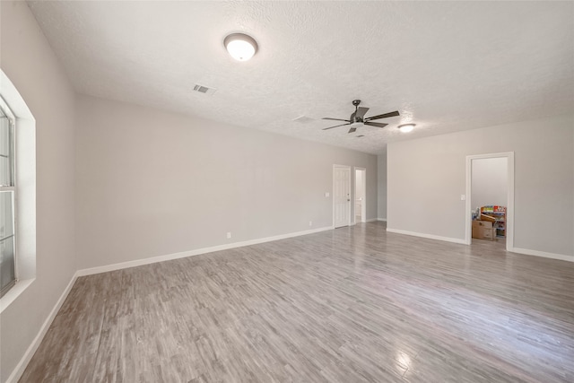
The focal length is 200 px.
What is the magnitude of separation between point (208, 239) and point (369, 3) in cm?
445

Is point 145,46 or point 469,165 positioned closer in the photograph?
point 145,46

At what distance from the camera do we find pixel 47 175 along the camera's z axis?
2113 mm

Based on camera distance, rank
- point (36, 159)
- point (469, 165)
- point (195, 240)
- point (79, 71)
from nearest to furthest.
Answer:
1. point (36, 159)
2. point (79, 71)
3. point (195, 240)
4. point (469, 165)

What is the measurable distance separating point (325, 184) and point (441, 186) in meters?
3.16

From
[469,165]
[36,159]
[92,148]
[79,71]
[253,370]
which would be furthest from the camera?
[469,165]

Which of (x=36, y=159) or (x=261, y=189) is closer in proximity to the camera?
(x=36, y=159)

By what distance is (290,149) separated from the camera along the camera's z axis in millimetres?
5805

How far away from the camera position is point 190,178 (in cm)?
418

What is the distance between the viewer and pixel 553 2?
1601 mm

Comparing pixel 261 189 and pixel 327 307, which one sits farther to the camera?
pixel 261 189

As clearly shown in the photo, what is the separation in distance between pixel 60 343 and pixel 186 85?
3137mm

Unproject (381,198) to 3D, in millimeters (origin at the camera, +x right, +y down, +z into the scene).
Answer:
(4111, 312, 8891)

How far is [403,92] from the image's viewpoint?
10.1 feet

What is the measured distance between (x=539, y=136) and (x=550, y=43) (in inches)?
133

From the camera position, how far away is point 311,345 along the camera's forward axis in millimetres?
1818

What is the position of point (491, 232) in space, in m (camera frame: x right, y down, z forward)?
(5.53, 1.12, 5.54)

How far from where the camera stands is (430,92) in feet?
10.1

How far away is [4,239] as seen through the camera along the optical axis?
1.65 metres

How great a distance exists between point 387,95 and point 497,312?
10.1 feet

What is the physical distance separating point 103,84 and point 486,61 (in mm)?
4909

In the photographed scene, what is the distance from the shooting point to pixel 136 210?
363 centimetres

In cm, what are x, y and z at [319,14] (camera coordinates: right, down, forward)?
(28, -149, 173)
